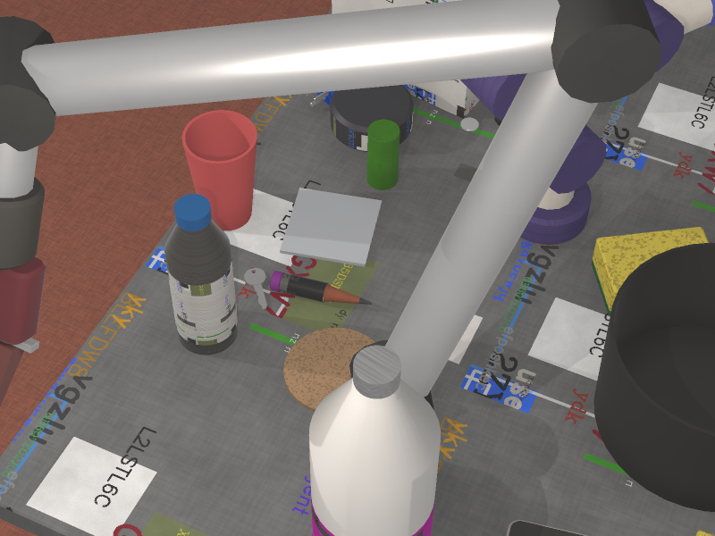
What's the distance from my viewpoint to the can seen at (369, 110) in feet? No need to be exact. Reply in plain English. Close to 5ft.
distance from camera to the bottle seen at (201, 279) in feet? No need to be exact. Reply in plain English. About 4ft from the camera.
Estimate the camera's range to the cup seen at (222, 176). Answer in feet. No need to be exact. Reply in plain English. Approximately 4ft.
Need depth of the point at (499, 208) from the camera. Answer in feet. No need to be exact. Reply in plain English. Close to 3ft.
